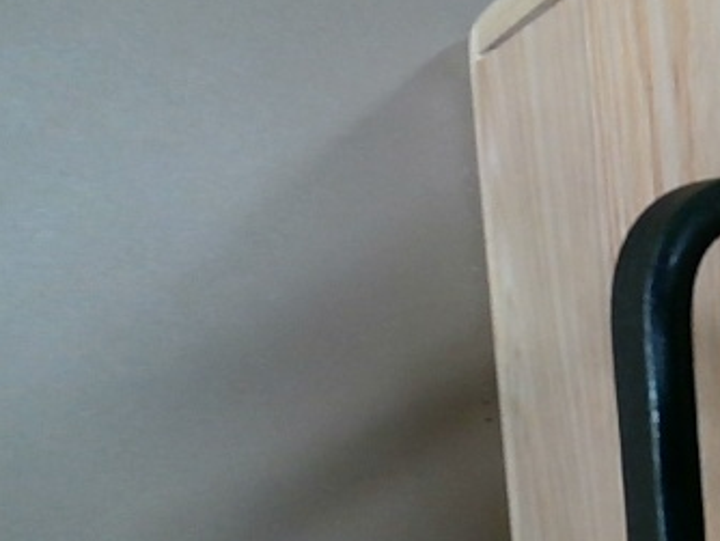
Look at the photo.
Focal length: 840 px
How far is the handle bar from me, looking through this camera?
=> Seen from the camera, the handle bar lies at a depth of 0.106 metres.
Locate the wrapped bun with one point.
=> This photo doesn't show any wrapped bun.
